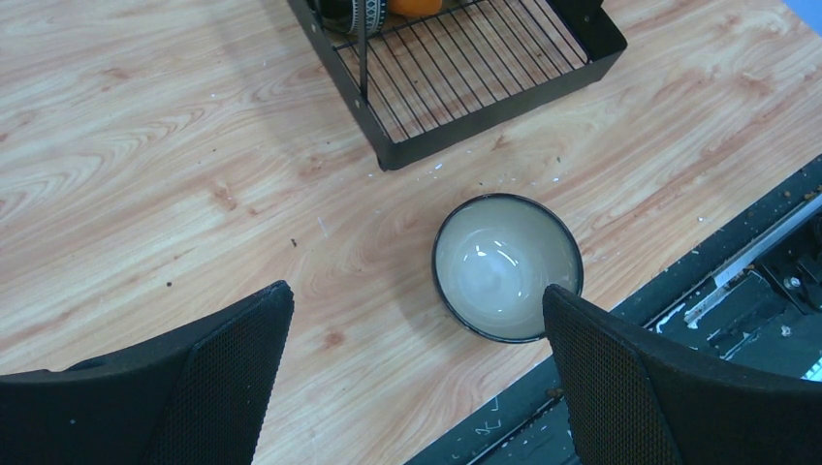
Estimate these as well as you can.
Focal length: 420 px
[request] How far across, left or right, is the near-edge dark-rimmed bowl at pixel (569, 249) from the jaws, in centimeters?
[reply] right 12.3
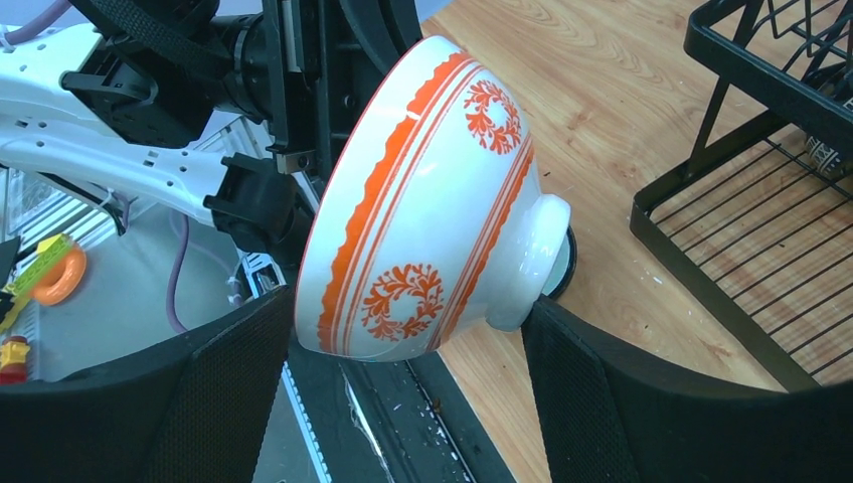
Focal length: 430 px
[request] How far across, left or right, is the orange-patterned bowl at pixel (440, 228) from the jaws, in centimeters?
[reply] right 1.0
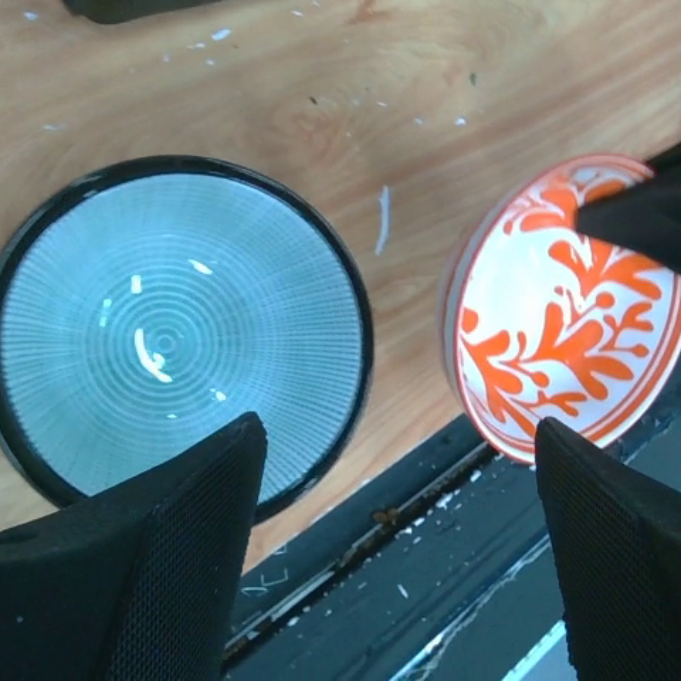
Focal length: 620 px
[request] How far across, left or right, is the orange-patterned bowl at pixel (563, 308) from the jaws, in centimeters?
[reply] right 6.8
